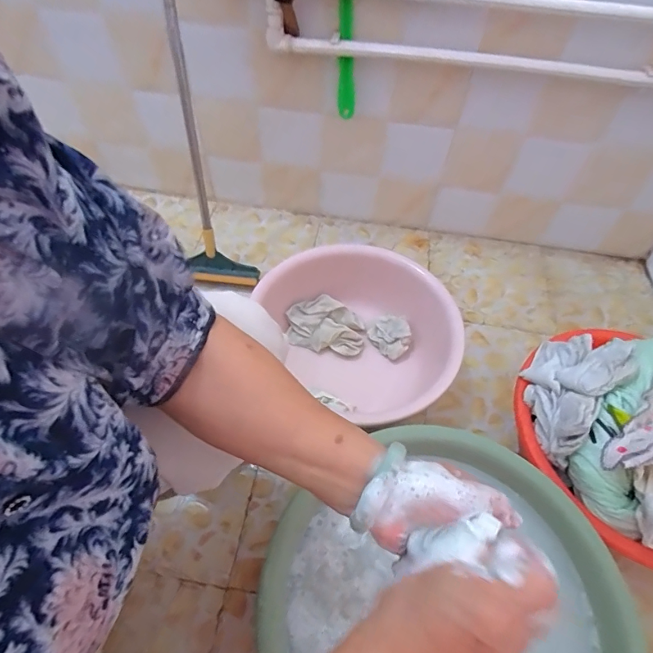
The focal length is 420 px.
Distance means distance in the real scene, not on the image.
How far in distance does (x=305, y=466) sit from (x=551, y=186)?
0.928 m

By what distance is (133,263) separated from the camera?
26.6 centimetres

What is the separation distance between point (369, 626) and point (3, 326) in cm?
27.9

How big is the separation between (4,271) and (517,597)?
341 millimetres

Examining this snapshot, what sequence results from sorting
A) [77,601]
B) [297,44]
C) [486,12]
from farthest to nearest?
[297,44]
[486,12]
[77,601]

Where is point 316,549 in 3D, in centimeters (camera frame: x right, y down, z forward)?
(-1.3, 30.5, 57.8)

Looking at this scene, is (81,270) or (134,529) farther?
(134,529)

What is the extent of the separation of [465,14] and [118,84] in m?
0.717

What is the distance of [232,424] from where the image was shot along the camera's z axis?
1.072 feet

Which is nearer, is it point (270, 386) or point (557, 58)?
point (270, 386)

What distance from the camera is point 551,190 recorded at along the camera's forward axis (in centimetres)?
96.8

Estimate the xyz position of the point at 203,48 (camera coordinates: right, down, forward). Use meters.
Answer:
(-0.247, -0.559, 0.848)

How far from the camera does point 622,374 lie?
0.654 metres

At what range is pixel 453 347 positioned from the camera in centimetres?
75.1

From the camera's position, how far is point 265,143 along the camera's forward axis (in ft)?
3.321

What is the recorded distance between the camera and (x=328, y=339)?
0.901m

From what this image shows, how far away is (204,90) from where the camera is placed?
926 millimetres

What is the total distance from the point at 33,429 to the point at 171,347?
0.367ft

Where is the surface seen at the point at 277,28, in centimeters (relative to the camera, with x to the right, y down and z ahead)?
(-8.8, -53.7, 76.2)

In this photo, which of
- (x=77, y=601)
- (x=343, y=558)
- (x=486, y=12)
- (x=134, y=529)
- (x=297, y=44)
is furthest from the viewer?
(x=297, y=44)

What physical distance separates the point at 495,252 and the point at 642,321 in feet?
1.222

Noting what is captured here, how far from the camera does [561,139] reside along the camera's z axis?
0.881 metres

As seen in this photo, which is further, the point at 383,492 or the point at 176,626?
the point at 176,626
